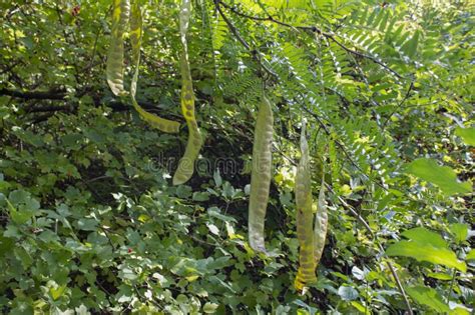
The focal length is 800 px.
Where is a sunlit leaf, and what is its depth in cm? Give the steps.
Pixel: (438, 176)
Edges: (409, 163), (471, 191)
Apparent size = √((471 - 409)² + (191 - 163)²) = 68 px
Real size ≈ 8.0 cm
Distance = focal length · real size / apparent size = 800 · 8.0 / 68 = 94.1 cm
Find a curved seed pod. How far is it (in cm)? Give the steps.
Pixel: (305, 218)
Edges: (303, 124), (305, 284)
Apparent size = √((305 - 303)² + (284 - 124)²) = 160 px
Real size ≈ 23.4 cm
Distance = focal length · real size / apparent size = 800 · 23.4 / 160 = 117.0 cm
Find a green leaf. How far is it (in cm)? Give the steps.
Pixel: (426, 254)
Edges: (390, 246), (465, 264)
Apparent size = √((465 - 390)² + (264 - 246)²) = 77 px
Real size ≈ 9.1 cm
Distance = focal length · real size / apparent size = 800 · 9.1 / 77 = 94.5 cm
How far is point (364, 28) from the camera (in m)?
1.065
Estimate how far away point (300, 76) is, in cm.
125.6
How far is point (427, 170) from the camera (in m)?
0.933
